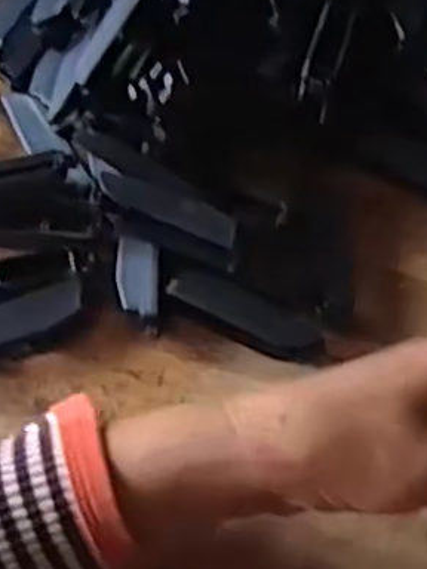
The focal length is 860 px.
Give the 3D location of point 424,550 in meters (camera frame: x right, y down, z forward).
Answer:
(0.086, 0.109, 0.338)

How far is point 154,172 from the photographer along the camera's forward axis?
0.406 metres

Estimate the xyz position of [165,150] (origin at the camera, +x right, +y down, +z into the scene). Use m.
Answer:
(-0.020, -0.057, 0.379)

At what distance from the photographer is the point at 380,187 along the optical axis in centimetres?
40.4

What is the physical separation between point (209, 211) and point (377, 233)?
0.271 feet

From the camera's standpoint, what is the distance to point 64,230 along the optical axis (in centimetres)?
40.1

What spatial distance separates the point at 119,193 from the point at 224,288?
6.0 cm

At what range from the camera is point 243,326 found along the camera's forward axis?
37.6 centimetres

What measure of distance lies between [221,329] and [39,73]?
6.18 inches

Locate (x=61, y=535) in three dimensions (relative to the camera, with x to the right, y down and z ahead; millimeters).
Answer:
(-47, 79, 270)

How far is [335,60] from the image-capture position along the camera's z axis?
390 millimetres

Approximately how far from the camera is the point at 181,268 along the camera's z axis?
38.4 cm

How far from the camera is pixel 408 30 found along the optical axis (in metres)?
0.396

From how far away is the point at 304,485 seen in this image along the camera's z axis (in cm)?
26.3

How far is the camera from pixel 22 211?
40.1 cm

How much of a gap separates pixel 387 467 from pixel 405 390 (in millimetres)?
25

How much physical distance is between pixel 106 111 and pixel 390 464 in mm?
217
